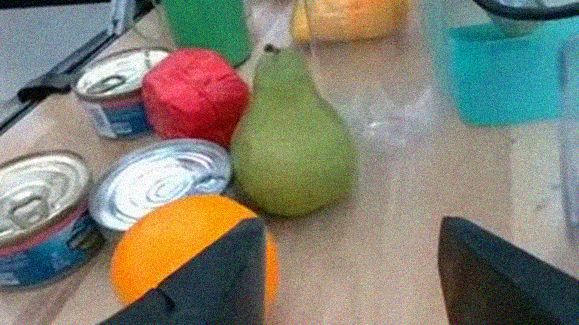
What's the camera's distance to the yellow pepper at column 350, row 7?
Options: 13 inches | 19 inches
13 inches

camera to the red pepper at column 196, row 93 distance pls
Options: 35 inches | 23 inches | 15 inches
15 inches

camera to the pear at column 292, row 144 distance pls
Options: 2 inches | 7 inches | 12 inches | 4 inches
12 inches

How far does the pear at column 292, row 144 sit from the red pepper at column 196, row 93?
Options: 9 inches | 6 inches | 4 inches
4 inches

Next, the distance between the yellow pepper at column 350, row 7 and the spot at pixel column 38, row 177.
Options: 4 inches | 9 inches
9 inches

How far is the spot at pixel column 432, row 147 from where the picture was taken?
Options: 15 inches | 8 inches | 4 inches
15 inches

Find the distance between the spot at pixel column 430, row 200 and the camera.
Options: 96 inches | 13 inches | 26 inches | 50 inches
13 inches

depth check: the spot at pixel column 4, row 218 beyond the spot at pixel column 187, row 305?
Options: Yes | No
Yes

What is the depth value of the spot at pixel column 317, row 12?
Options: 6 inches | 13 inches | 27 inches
13 inches

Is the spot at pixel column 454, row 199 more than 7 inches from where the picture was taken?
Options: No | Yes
Yes

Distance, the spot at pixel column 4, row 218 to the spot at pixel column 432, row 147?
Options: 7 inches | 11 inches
11 inches

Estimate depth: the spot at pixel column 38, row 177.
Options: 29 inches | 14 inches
14 inches

